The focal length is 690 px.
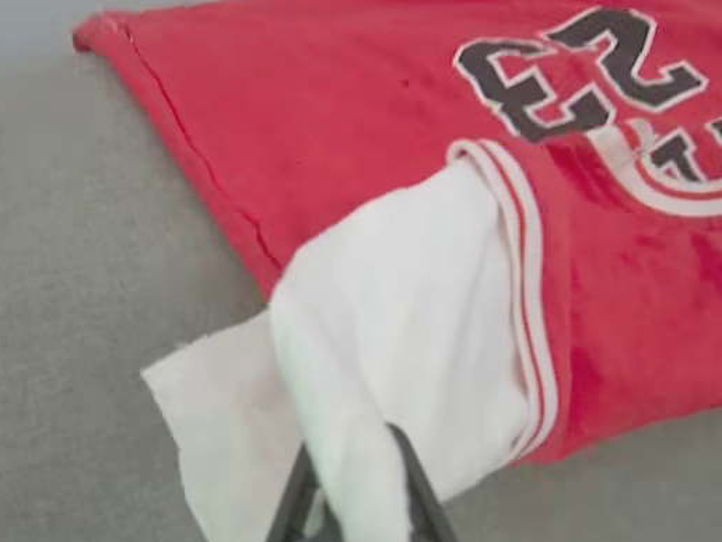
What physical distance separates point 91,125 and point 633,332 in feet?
0.748

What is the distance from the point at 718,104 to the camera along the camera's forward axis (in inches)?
12.38

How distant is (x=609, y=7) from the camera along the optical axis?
36.3 cm

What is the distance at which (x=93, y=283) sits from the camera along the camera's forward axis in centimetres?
25.1

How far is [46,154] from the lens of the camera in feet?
0.928

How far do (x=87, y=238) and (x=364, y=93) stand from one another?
135mm

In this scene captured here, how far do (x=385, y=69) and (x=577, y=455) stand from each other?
0.193 meters

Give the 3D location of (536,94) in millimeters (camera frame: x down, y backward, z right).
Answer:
(-79, -320, 80)

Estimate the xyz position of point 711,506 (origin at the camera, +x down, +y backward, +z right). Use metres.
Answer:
(0.079, -0.224, 0.119)

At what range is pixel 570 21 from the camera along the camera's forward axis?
0.353 meters

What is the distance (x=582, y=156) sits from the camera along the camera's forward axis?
0.948ft

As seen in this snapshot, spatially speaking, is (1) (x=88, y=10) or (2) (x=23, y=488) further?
(1) (x=88, y=10)

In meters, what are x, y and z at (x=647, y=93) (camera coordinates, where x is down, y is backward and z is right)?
(-0.080, -0.320, 0.131)

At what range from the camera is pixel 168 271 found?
0.837 ft

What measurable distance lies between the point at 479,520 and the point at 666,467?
0.069 meters

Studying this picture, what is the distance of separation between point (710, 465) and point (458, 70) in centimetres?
20.2

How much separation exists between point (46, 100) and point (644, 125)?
0.843ft

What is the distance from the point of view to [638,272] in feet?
0.801

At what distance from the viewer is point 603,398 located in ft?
0.733

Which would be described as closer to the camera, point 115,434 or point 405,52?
point 115,434

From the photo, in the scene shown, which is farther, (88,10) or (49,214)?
(88,10)
